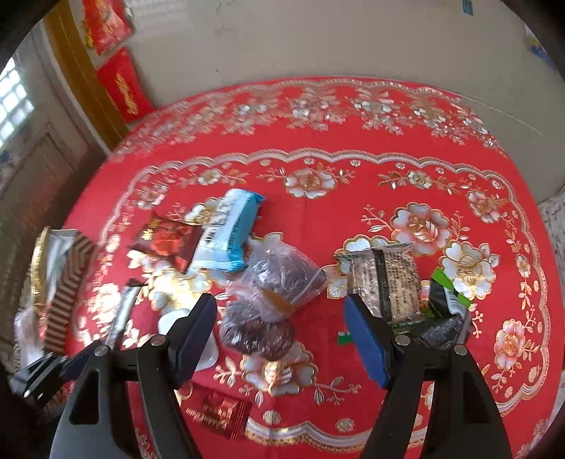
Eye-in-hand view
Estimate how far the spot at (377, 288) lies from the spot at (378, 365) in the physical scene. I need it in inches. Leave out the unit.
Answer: 2.5
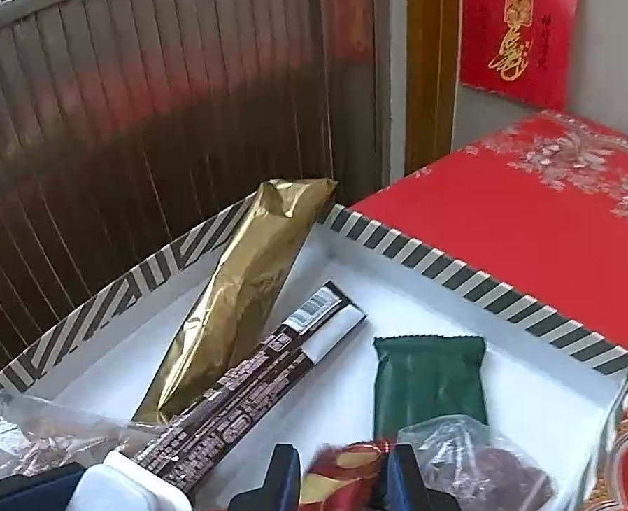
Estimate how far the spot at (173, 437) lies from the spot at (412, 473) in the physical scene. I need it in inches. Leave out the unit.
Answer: 3.6
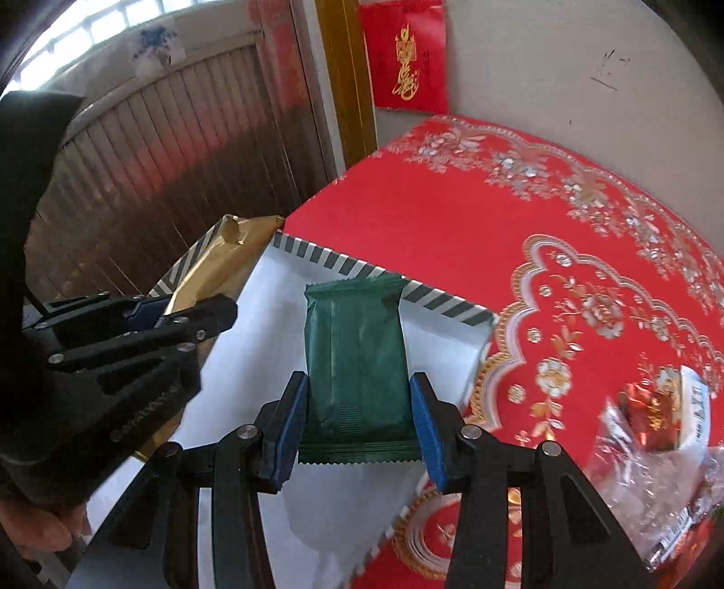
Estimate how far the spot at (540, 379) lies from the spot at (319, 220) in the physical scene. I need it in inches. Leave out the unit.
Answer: 8.9
